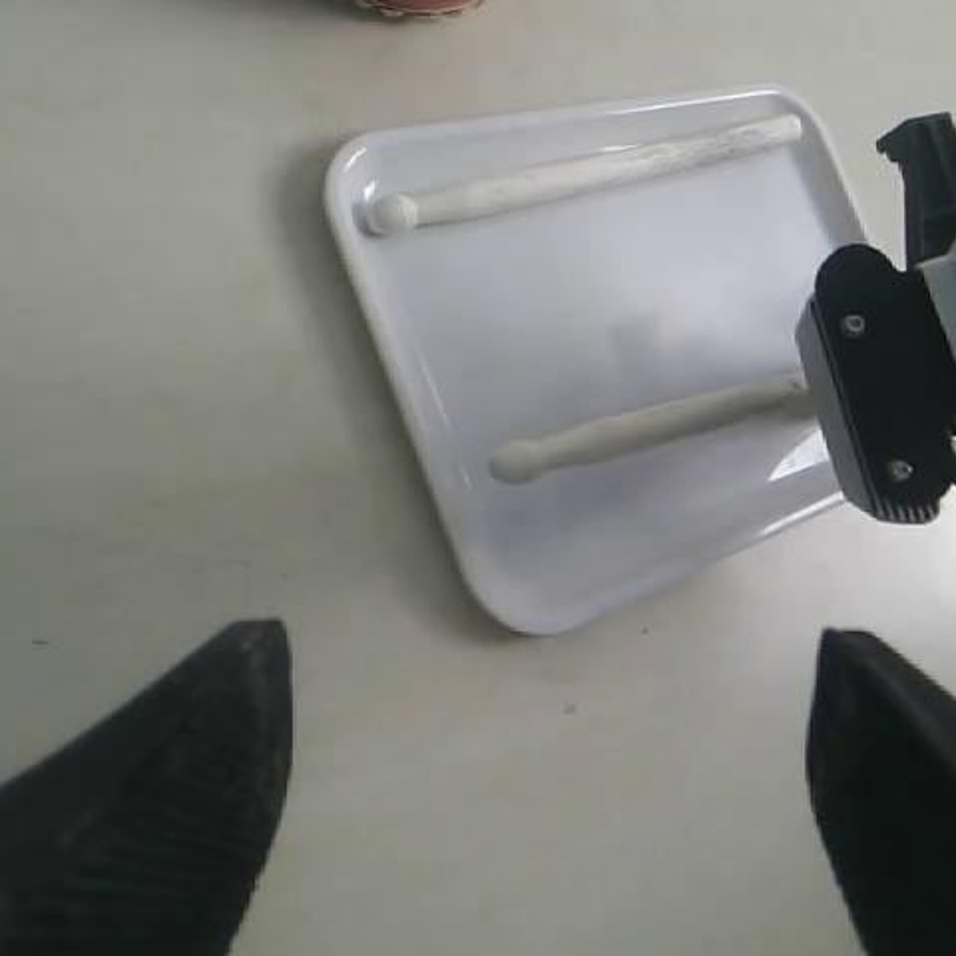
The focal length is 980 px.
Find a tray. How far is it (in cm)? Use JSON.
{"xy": [528, 323], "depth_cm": 38.4}
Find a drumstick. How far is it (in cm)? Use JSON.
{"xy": [391, 214], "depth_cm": 35.8}
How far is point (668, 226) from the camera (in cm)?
43.0
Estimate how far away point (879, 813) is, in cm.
9.9
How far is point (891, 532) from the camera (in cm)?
44.5
